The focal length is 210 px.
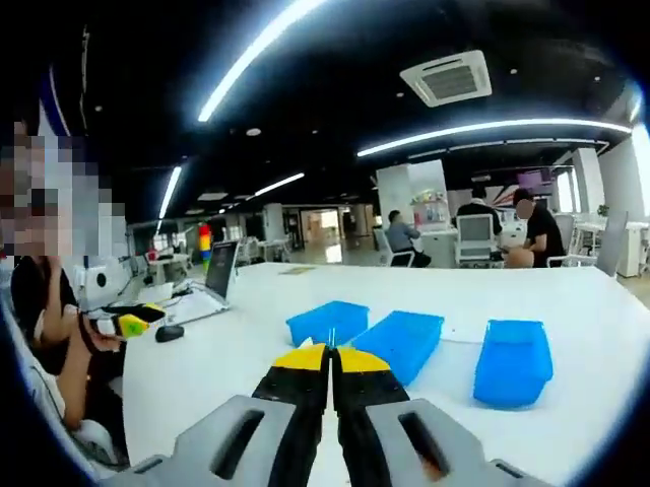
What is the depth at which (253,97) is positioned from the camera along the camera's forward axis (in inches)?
80.25

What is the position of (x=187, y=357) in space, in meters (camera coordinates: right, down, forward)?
(-0.331, 0.262, 0.368)

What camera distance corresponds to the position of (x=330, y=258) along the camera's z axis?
455.3cm

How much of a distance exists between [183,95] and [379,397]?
2897 mm

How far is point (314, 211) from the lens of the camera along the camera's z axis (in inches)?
189.62

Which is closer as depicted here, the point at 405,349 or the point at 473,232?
the point at 405,349

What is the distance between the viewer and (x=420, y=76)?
1.527 meters

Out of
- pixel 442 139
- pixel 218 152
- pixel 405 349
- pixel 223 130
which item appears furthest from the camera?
pixel 442 139

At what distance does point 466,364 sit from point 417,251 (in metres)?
2.873

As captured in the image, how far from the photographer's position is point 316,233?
4.807 metres

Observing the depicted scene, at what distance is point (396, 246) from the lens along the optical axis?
9.408ft

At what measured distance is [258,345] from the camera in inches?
17.62

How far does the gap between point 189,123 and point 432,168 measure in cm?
419.1

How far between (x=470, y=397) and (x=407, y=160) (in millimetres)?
5329

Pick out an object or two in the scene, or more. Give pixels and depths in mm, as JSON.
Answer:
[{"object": "laptop", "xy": [215, 276], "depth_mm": 826}, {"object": "dark mouse", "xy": [171, 332], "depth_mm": 449}]

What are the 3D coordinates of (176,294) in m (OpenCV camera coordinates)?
(-0.796, 0.257, 0.886)

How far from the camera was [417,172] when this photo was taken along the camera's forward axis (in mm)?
3814

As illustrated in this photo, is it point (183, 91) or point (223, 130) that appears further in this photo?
point (223, 130)
